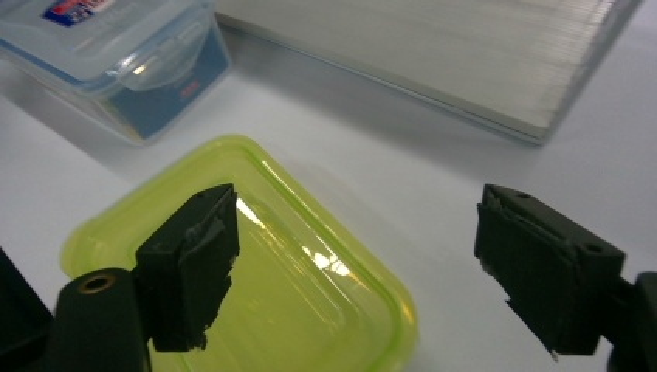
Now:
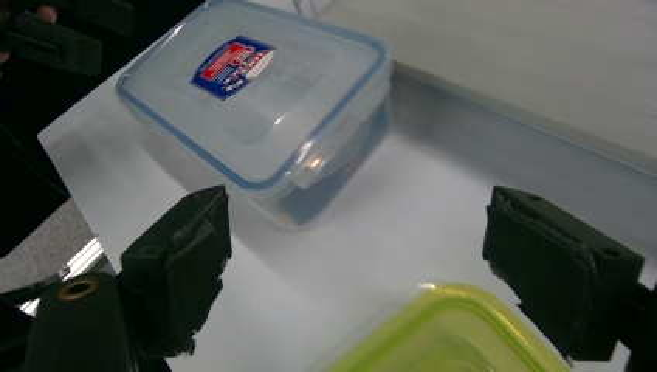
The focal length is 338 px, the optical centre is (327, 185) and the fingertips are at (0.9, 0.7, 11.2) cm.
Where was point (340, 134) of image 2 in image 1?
[161, 49]
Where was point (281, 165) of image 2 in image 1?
[107, 68]
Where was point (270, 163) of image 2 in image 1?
[98, 68]
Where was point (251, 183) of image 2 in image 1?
[80, 81]
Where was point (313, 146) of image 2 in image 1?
[137, 56]
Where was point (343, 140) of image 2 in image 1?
[166, 57]
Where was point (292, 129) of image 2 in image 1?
[122, 46]
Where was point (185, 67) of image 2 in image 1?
[37, 6]
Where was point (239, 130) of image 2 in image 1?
[78, 48]
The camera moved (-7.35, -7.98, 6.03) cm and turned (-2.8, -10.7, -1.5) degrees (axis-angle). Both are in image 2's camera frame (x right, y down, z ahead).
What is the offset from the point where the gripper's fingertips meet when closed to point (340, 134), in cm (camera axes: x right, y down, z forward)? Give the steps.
In image 1: (161, 49)
Lens distortion: small
With the camera's turn undone = (161, 49) rotated by (2.8, 10.7, 1.5) degrees = (235, 36)
Parallax in x = 235 - 340 = -105 px
Pixels from centre = 235 - 327 = -92 px
Depth = (focal length · move right - pixels from centre · move ahead) / parallax = (338 · (-7.35) - (-92) · 6.03) / (-105) = (-2484.3 - (-554.76)) / (-105) = -1929.54 / (-105) = 18.4 cm
Right of the camera = (x - centre x) · depth / focal length = (340 - 327) · 18.4 / 338 = 0.7 cm
Down from the camera = (y - centre y) · depth / focal length = (134 - 185) · 18.4 / 338 = -2.8 cm
From the fingertips = (right, down, depth) - fingertips = (0.7, -2.8, 18.4) - (0.9, 0.7, 11.2) = (-0.2, -3.5, 7.2) cm
Would the fingertips close on that exact spot? no
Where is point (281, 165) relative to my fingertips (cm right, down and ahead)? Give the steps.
In image 1: (107, 68)
Lens distortion: small
With the camera's turn undone = (107, 68) rotated by (2.8, 10.7, 1.5) degrees = (188, 57)
Parallax in y = 57 - 165 = -108 px
Pixels from centre = 57 - 185 = -128 px
Depth = (focal length · move down - pixels from centre · move ahead) / parallax = (338 · (-7.98) - (-128) · 6.03) / (-108) = (-2697.24 - (-771.84)) / (-108) = -1925.4 / (-108) = 17.8 cm
Right of the camera = (x - centre x) · depth / focal length = (281 - 327) · 17.8 / 338 = -2.4 cm
Down from the camera = (y - centre y) · depth / focal length = (165 - 185) · 17.8 / 338 = -1.1 cm
From the fingertips = (right, down, depth) - fingertips = (-2.4, -1.1, 17.8) - (0.9, 0.7, 11.2) = (-3.3, -1.8, 6.6) cm
Would the fingertips close on that exact spot? no
